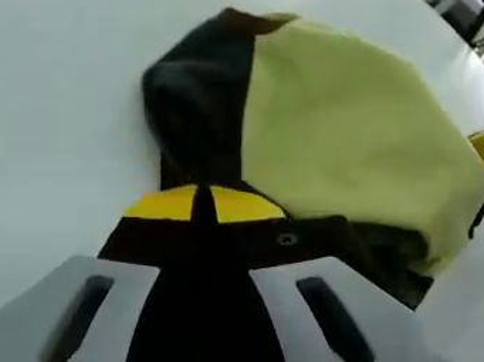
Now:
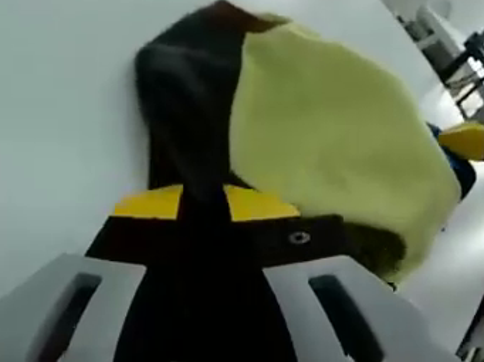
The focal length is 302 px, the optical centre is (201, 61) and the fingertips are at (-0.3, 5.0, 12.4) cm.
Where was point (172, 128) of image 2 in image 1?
[171, 142]
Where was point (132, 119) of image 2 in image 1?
[142, 137]
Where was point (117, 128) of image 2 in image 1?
[127, 146]
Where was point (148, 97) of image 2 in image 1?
[155, 114]
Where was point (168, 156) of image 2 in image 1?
[171, 168]
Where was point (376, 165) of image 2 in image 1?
[392, 159]
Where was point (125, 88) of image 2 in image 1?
[134, 108]
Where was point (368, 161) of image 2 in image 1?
[382, 155]
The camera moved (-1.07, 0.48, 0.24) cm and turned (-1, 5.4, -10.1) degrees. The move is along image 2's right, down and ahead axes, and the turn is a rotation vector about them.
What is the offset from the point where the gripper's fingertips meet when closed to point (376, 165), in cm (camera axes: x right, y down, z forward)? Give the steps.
Match in image 1: (392, 159)
Lens distortion: too large to triangulate
Estimated depth ~ 13.9 cm
Right of the camera ~ 9.7 cm
Down from the camera ~ 5.7 cm
Offset = (right, down, depth) - fingertips = (9.7, 5.7, 13.9) - (-0.3, 5.0, 12.4) = (10.0, 0.7, 1.5) cm
Would closing now pinch that exact spot? no
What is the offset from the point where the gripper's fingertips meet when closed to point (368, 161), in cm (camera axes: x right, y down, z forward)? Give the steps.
Match in image 1: (382, 155)
Lens distortion: too large to triangulate
Estimated depth ~ 14.2 cm
Right of the camera ~ 9.2 cm
Down from the camera ~ 5.5 cm
Offset = (right, down, depth) - fingertips = (9.2, 5.5, 14.2) - (-0.3, 5.0, 12.4) = (9.5, 0.5, 1.8) cm
Would closing now pinch that exact spot? no
